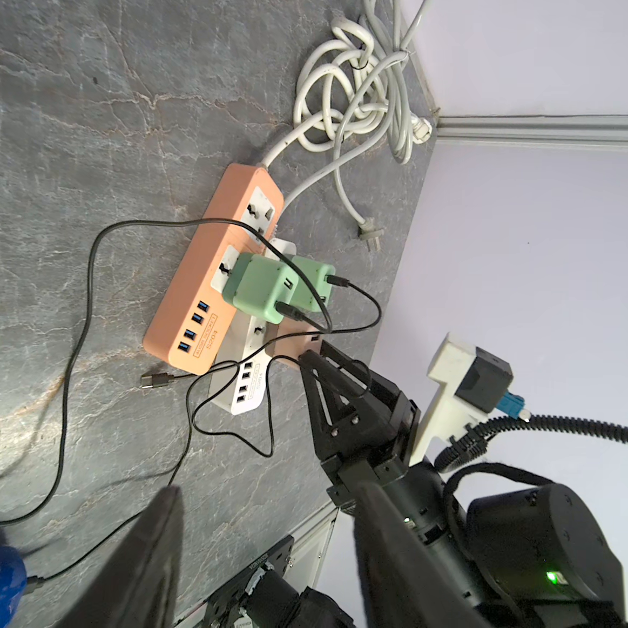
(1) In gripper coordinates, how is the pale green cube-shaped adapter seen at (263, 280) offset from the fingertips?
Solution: right 1 millimetre; down 21 millimetres; forward 182 millimetres
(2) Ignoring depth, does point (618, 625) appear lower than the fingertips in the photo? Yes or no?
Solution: yes
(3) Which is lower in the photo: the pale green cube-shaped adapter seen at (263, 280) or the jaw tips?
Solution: the jaw tips
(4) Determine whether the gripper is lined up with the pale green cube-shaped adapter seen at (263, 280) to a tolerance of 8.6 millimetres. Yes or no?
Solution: no
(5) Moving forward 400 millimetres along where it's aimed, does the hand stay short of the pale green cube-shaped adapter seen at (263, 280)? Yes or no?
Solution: no
